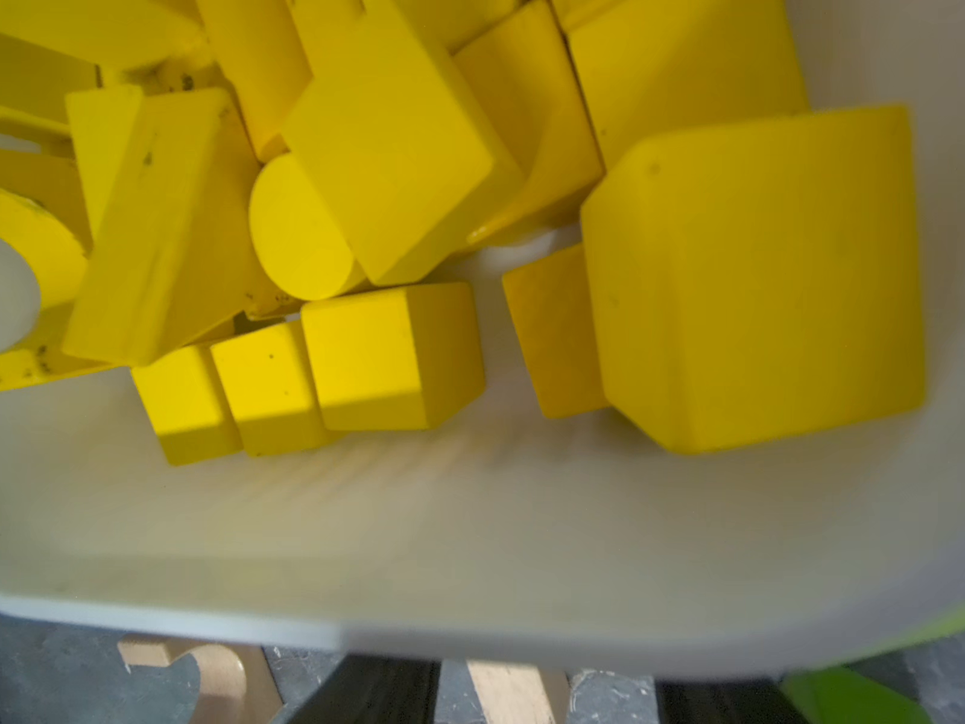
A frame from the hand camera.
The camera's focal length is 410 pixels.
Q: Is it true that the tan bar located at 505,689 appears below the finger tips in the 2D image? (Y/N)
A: Y.
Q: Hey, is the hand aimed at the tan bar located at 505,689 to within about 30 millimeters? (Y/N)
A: N
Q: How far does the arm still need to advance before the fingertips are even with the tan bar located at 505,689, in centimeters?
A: 0.6 centimeters along the approach axis.
